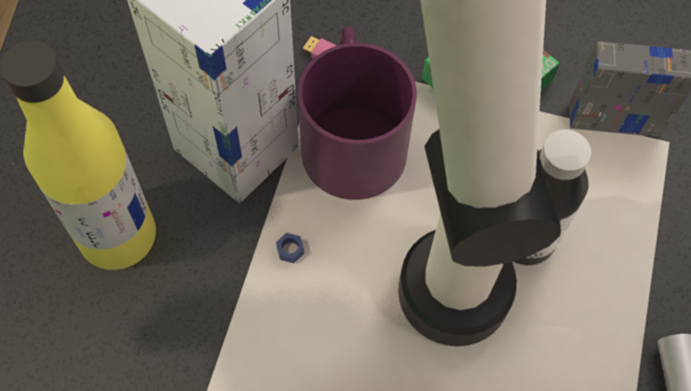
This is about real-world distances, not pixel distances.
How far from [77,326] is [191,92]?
20.2 centimetres

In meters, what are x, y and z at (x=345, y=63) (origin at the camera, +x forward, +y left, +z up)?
(0.693, 0.000, 0.100)

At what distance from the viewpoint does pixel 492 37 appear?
343 millimetres

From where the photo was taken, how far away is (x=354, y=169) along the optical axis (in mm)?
672

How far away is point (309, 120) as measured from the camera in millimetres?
645

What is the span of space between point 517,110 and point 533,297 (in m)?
0.314

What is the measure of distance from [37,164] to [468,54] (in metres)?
0.314

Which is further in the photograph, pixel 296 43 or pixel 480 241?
pixel 296 43

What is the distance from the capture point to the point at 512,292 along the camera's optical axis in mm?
650

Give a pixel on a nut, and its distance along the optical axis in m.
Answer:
[286,240], 0.695 m

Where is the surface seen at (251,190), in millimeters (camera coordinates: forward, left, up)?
(716, 74, 4)

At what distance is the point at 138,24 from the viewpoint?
1.911ft

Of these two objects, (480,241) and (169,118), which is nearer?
(480,241)

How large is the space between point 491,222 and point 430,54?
0.135m

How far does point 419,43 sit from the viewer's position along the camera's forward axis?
2.581 ft

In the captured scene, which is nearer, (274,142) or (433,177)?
(433,177)

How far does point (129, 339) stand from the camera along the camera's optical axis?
0.666m

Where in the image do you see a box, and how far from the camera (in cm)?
[631, 89], 69.0 cm

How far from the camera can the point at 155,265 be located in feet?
2.271
